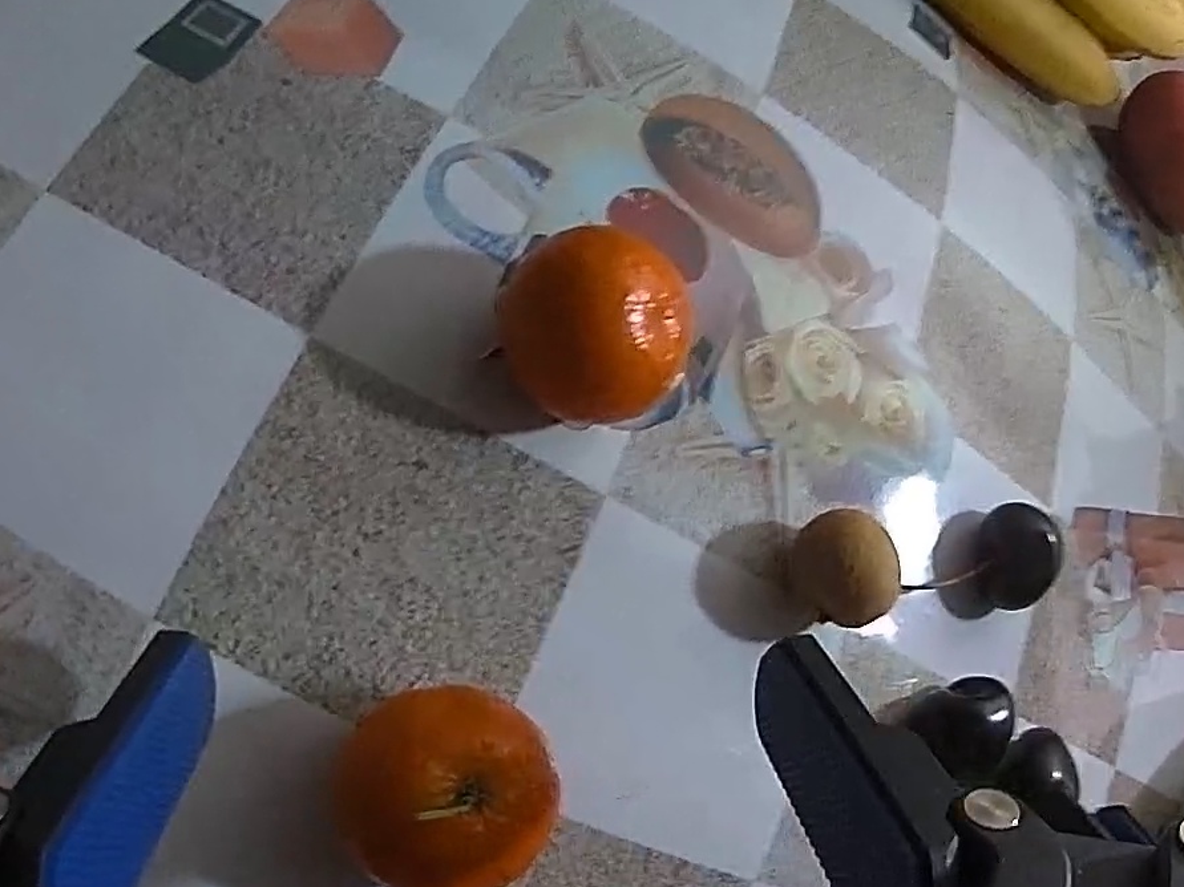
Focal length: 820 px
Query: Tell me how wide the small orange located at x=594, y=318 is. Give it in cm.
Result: 3.6 centimeters.
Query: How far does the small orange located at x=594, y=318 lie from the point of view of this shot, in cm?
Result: 13.8 centimeters.
